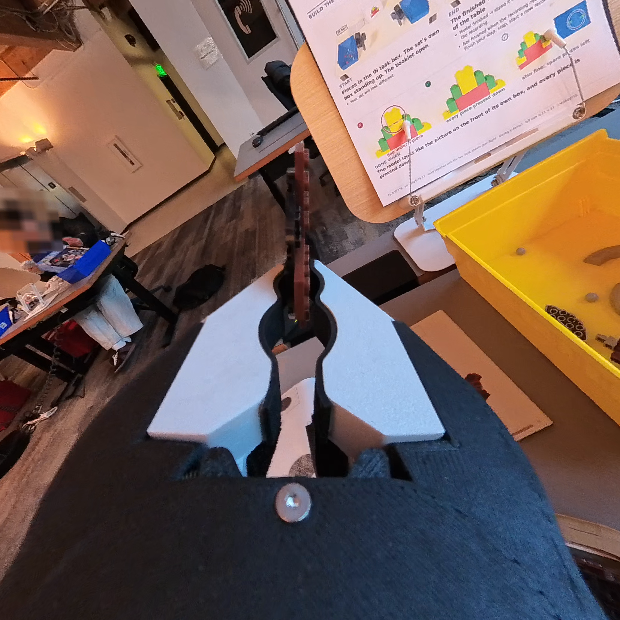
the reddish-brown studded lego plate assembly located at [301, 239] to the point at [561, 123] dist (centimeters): 40.4
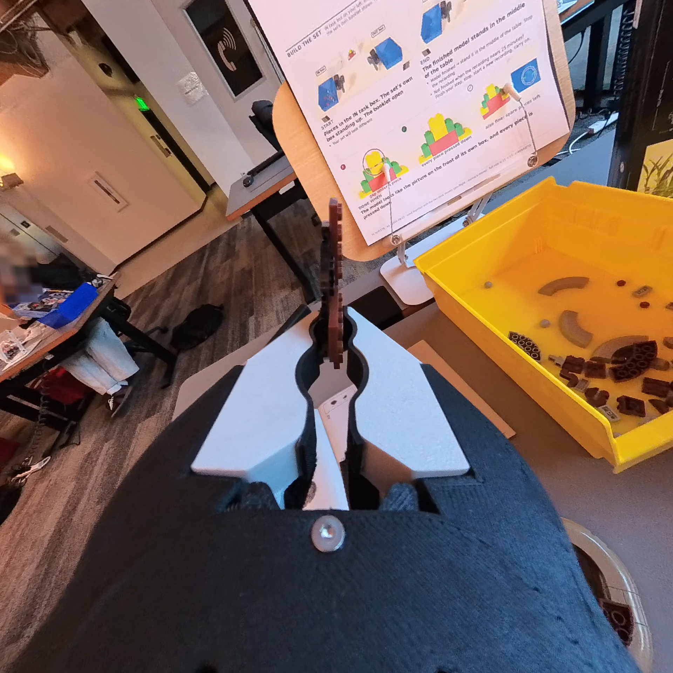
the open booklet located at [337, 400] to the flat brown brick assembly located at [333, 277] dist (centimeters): 34.1
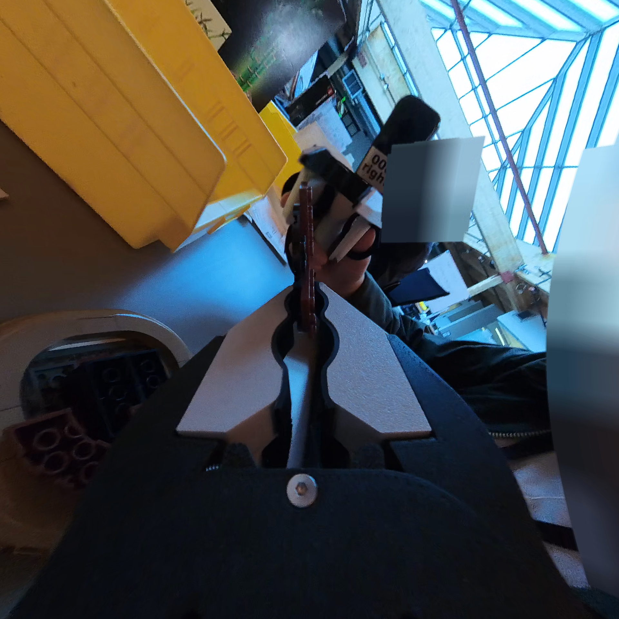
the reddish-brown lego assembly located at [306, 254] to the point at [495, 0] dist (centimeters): 759.4
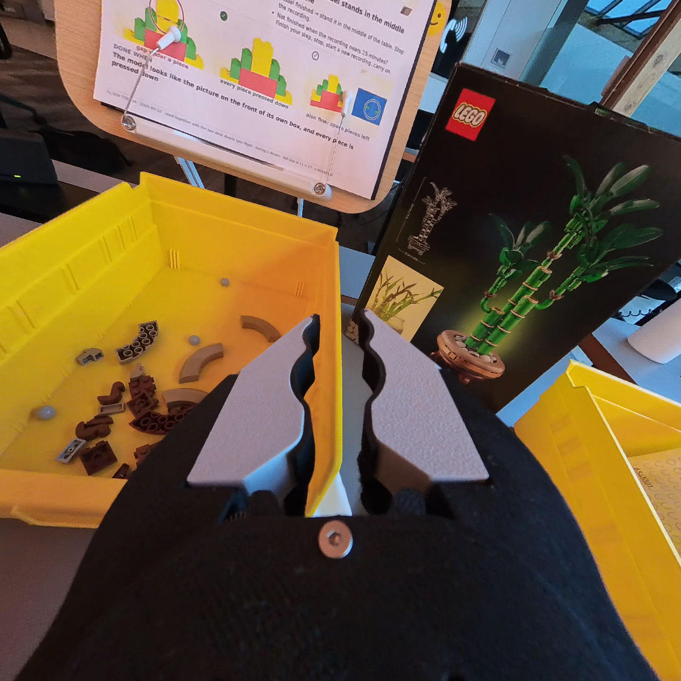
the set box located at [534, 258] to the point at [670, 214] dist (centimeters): 7.1
